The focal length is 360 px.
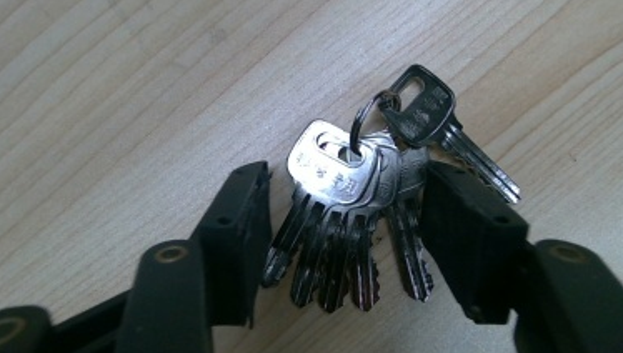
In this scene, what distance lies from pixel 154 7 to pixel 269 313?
4.04 inches

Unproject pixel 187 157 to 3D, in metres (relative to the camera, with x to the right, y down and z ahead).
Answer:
(-0.038, -0.006, 0.112)

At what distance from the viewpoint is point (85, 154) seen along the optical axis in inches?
4.42

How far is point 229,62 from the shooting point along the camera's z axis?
11.3 centimetres

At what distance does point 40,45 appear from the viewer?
0.371 feet

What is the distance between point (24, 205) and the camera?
0.112 meters

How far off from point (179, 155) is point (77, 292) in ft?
0.171

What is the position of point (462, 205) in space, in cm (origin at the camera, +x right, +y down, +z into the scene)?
(3.1, 0.6, 7.5)

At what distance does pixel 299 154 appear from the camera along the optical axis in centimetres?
10.9

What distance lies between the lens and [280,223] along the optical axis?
111 mm

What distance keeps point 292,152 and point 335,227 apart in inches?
1.02

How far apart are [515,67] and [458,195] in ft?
0.201

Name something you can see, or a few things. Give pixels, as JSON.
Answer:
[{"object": "ring", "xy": [370, 115]}]

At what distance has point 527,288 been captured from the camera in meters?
0.067

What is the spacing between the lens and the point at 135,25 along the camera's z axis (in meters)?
0.113
